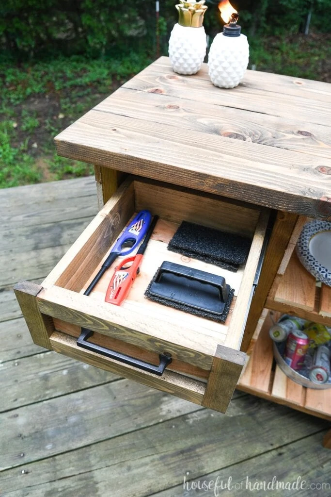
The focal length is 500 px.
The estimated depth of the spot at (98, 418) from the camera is 1254 millimeters.
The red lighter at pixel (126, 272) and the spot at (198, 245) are 160 millimeters apart.
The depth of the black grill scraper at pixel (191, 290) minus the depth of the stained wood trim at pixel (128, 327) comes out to 164 millimeters.
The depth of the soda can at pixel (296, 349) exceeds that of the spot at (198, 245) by 272 millimeters.
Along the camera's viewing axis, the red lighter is 916 millimeters out.
